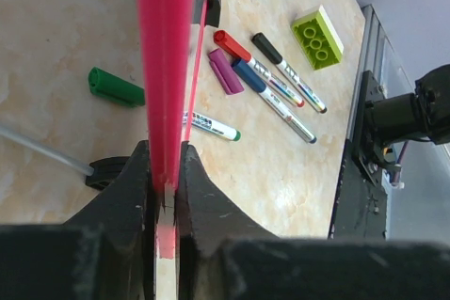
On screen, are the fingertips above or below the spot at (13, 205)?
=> The fingertips appear above the spot at (13, 205) in the picture.
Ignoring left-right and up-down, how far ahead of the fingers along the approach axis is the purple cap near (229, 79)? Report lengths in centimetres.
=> Approximately 15.3 centimetres.
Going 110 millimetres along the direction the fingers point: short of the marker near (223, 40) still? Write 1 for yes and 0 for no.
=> 1
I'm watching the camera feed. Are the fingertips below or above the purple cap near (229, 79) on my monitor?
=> In the image, the fingertips are below the purple cap near (229, 79).
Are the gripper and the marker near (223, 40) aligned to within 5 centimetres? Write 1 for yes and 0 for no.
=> 0
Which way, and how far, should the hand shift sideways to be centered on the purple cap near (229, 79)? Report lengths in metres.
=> 0.053 metres to the right or so.
